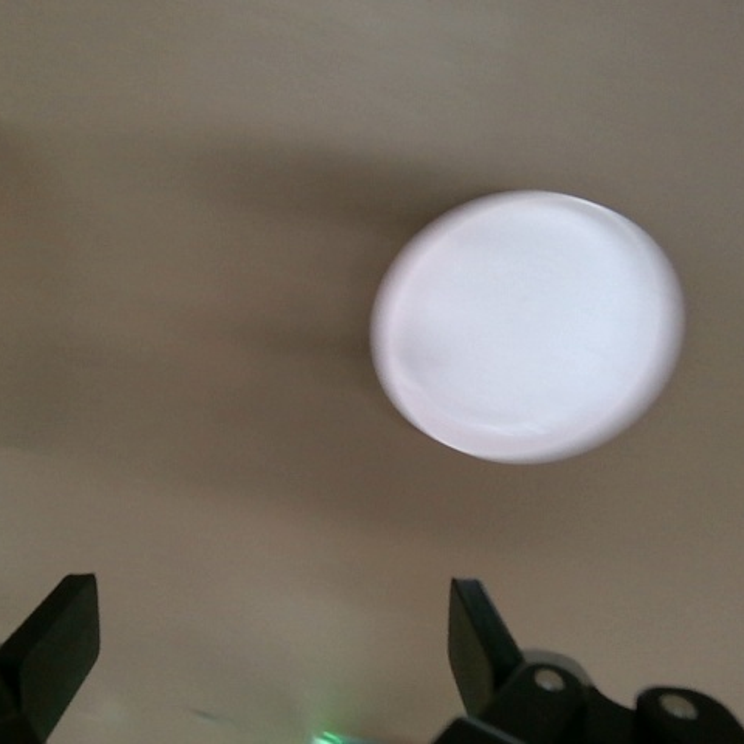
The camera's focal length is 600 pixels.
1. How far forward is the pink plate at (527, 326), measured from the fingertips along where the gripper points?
0.25 m.
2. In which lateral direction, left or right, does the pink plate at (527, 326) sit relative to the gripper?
Right.
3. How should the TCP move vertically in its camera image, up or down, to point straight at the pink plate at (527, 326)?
Up.
